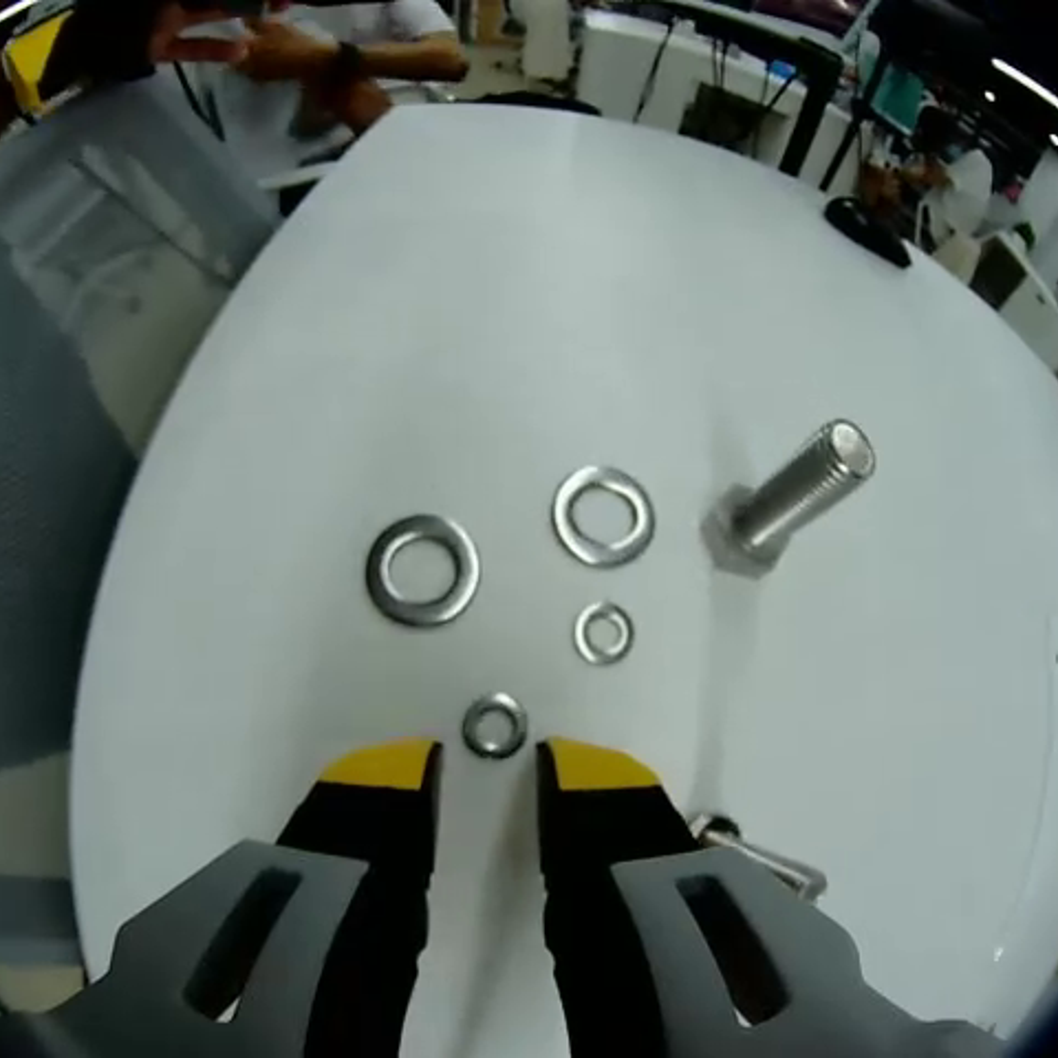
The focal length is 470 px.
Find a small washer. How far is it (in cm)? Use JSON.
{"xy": [497, 704], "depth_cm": 13.1}
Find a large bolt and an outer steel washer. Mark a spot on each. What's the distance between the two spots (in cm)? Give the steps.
Large bolt: at (748, 530), depth: about 13.0 cm
Outer steel washer: at (424, 527), depth: about 15.0 cm
Gap across the image: about 10.3 cm
Depth gap = 15.0 - 13.0 = 2.0 cm
Distance = sqrt(gap across the image^2 + depth gap^2) = sqrt(10.3^2 + 2.0^2) = 10.5 cm
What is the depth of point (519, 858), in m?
0.113
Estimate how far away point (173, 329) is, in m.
0.213
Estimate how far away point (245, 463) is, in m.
0.161
